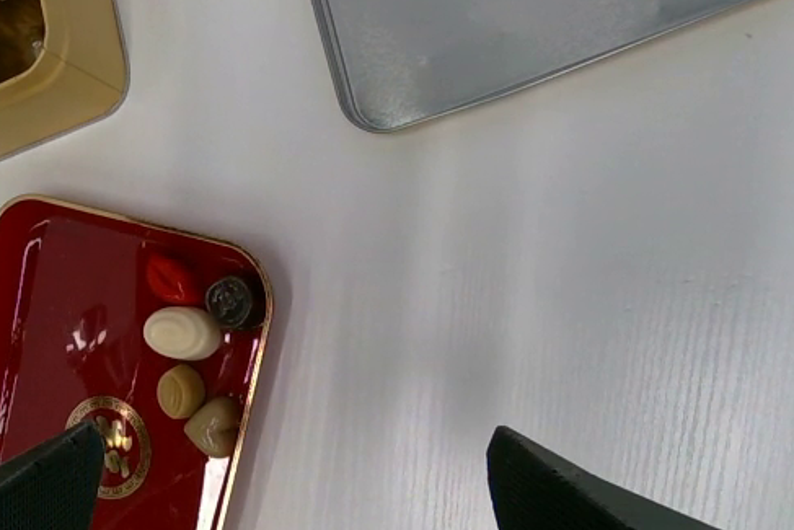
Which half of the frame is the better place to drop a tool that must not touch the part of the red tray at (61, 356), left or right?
right
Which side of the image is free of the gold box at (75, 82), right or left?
right
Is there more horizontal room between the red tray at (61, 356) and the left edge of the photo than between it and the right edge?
no
